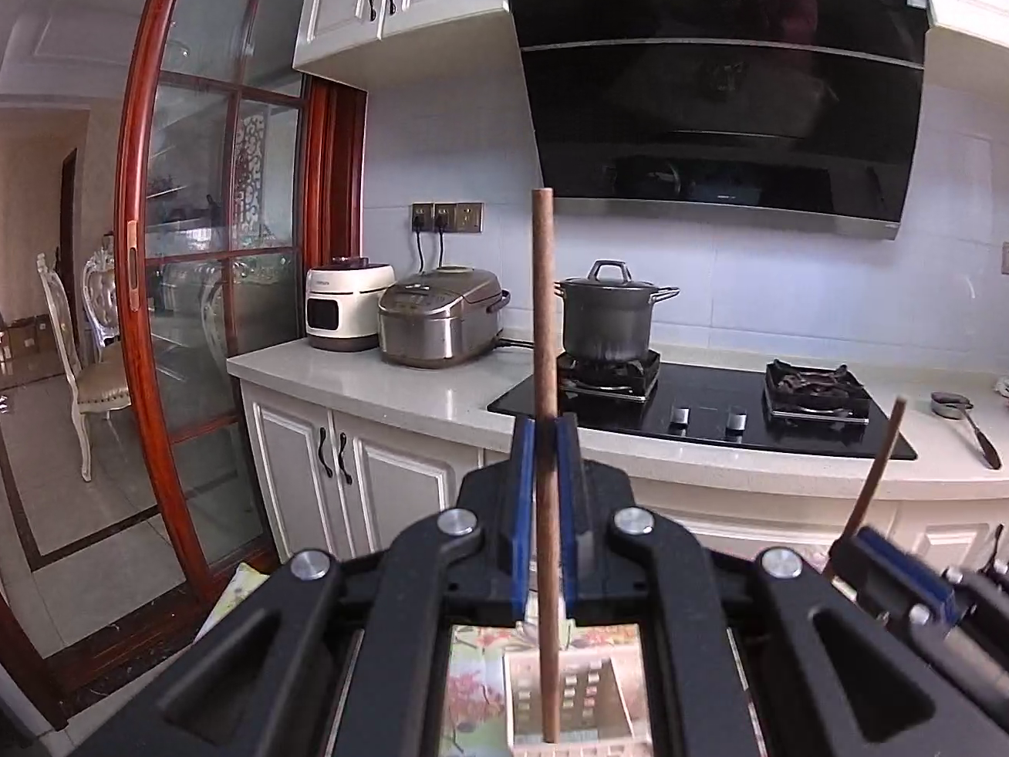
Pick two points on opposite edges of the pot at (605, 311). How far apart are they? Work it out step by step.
Actual size ~ 21.4 cm
Edges: (584, 359), (627, 268)
Apparent size = sqrt((627 - 584)**2 + (359 - 268)**2) = 101 px
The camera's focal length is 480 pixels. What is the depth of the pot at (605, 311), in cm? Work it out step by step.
Distance from the camera = focal length * actual size / apparent size = 480 * 21.4 / 101 = 101.7 cm
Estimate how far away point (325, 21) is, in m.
1.088
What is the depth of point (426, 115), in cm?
142.5
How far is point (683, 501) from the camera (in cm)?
71.4
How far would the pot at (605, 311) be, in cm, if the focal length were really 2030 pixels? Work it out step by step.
Distance from the camera = focal length * actual size / apparent size = 2030 * 21.4 / 101 = 430.1 cm
